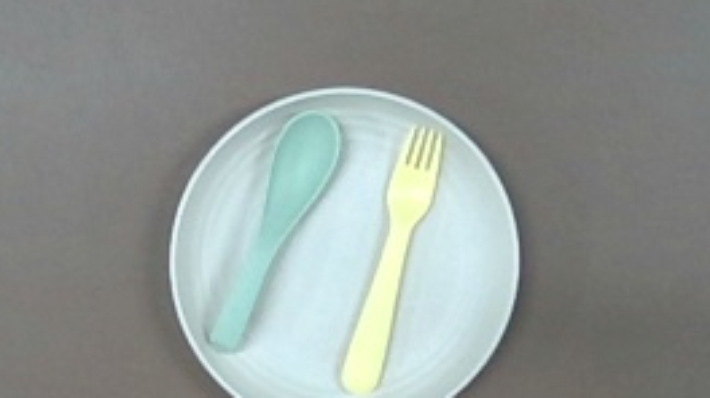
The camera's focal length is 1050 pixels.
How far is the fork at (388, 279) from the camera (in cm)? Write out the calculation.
True size ≈ 16.1 cm
Opposite edges: (360, 394), (426, 128)
Size in the image = √((426 − 360)² + (394 − 128)²) = 274 px
Distance = focal length × true size / size in the image = 1050 × 16.1 / 274 = 61.7 cm
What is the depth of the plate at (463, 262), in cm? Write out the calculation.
True size ≈ 20.2 cm
Opposite edges: (170, 262), (517, 262)
Size in the image = 517 − 170 = 347 px
Distance = focal length × true size / size in the image = 1050 × 20.2 / 347 = 61.1 cm
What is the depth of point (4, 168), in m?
0.618
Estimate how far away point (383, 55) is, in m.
0.607
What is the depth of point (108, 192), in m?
0.619
